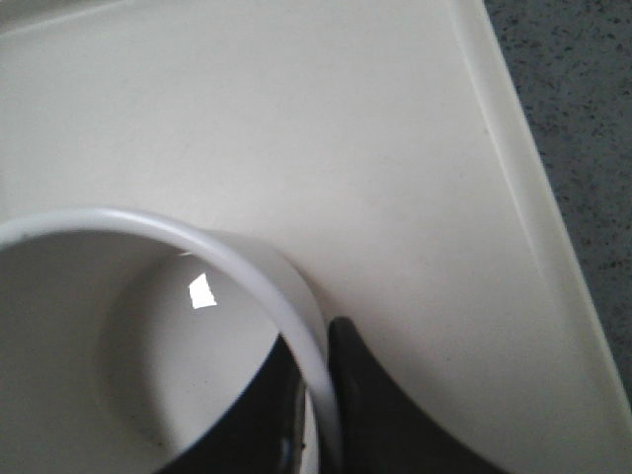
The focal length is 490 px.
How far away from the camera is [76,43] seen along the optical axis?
202mm

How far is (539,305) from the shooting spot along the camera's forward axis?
180 millimetres

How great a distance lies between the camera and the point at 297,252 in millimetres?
187

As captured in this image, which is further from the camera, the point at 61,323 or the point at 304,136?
the point at 304,136

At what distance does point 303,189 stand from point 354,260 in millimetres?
34

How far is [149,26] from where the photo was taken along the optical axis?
203mm

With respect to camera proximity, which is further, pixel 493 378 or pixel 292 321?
pixel 493 378

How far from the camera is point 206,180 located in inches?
7.57

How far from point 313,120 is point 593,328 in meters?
0.127

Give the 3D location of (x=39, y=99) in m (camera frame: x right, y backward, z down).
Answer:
(-0.111, -0.199, -0.051)

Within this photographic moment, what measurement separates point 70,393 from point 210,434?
3.99 inches

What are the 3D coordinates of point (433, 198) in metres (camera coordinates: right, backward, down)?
(0.046, -0.188, -0.010)

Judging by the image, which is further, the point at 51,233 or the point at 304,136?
the point at 304,136

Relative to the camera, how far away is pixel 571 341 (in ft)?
0.579

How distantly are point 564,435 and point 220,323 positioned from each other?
12.9 centimetres

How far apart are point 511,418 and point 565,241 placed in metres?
0.066

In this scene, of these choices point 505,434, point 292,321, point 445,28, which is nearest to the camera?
point 292,321

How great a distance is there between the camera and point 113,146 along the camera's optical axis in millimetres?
195

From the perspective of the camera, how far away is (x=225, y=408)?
17.5cm

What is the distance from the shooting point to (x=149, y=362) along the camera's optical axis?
0.175 m

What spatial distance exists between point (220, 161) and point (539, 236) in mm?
125

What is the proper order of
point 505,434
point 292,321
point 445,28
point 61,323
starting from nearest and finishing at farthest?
1. point 292,321
2. point 61,323
3. point 505,434
4. point 445,28

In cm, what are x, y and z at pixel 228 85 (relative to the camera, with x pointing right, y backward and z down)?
(-3.4, -19.8, -5.7)
